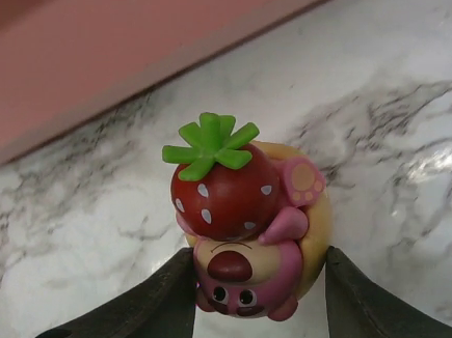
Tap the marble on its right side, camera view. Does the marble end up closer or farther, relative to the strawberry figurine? Closer
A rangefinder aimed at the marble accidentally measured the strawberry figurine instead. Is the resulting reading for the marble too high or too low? Too low
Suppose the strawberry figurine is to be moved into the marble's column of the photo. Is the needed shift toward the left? No
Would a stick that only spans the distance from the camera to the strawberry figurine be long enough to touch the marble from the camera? No
